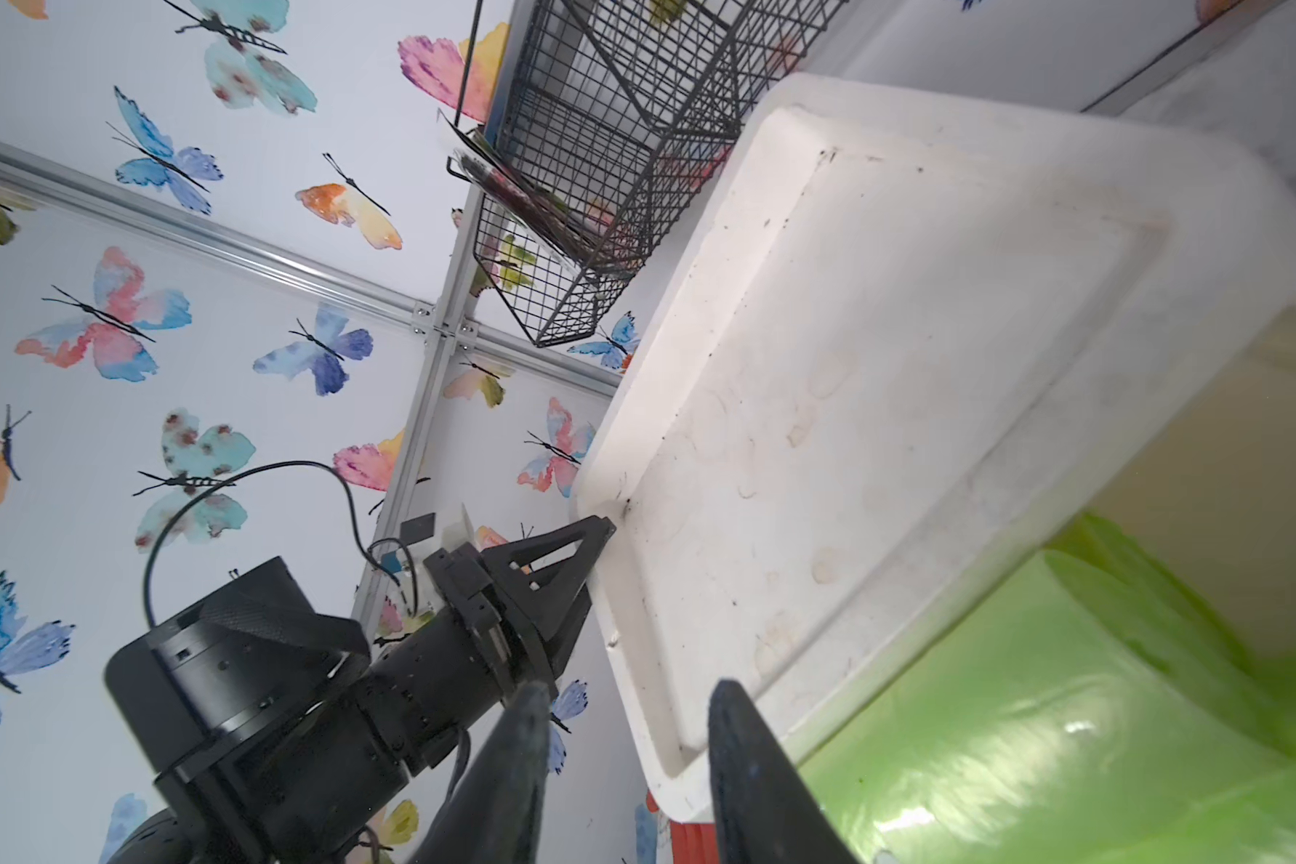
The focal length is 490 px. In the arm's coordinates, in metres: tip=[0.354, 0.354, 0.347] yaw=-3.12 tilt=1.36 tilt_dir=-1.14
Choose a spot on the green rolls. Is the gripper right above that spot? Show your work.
Green rolls: at (1045, 718)
Going straight down, the gripper lands at: (938, 749)
Offset right in the image ~ 0.027 m
Offset up in the image ~ 0.003 m
Image right, in the arm's axes = (cos(yaw), sin(yaw)) = (cos(-3.12), sin(-3.12)) = (-1.000, -0.022)
Image up, in the arm's axes = (-sin(yaw), cos(yaw)) = (0.022, -1.000)
Move = offset right * image right + offset up * image up = 0.027 * (-1.000, -0.022) + 0.003 * (0.022, -1.000) = (-0.027, -0.004) m
Goal = tip + move = (0.354, 0.354) + (-0.027, -0.004) = (0.327, 0.350) m
Length of the move = sqrt((-0.027)**2 + (-0.004)**2) = 0.027 m
Lined up (within 0.02 m)? 0.027 >= 0.02, so no
